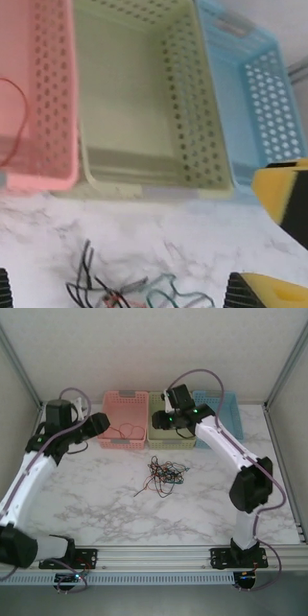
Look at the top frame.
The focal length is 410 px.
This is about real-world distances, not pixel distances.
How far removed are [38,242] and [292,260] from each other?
17.84 inches

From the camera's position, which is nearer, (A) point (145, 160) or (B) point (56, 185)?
(B) point (56, 185)

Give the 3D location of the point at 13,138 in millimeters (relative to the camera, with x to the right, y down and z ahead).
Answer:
(-145, -16, 408)

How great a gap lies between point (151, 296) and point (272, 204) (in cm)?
25.5

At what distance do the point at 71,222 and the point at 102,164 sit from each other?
3.27 inches

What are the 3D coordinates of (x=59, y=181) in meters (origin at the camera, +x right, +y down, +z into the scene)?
(-0.079, 0.023, 0.334)

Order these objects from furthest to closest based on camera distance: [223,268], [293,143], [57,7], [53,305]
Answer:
1. [293,143]
2. [223,268]
3. [57,7]
4. [53,305]

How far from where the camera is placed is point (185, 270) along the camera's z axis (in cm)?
51.3

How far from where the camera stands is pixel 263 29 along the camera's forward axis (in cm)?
69.5

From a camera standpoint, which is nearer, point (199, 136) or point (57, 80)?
point (57, 80)

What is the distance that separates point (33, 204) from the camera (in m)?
0.404

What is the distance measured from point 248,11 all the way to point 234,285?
683 mm

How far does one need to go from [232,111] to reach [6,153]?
419mm

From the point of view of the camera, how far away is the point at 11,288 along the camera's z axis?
36.1 centimetres

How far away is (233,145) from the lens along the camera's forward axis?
2.203 feet

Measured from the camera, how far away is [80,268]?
0.412 meters

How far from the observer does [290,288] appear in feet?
0.274

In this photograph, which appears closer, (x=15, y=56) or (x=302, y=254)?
(x=15, y=56)

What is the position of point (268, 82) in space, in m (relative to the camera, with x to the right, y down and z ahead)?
(0.194, -0.120, 0.718)

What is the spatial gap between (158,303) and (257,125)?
1.228 ft

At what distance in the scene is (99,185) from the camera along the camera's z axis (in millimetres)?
365

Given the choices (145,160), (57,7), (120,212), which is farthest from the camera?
(145,160)

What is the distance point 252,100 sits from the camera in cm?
73.4
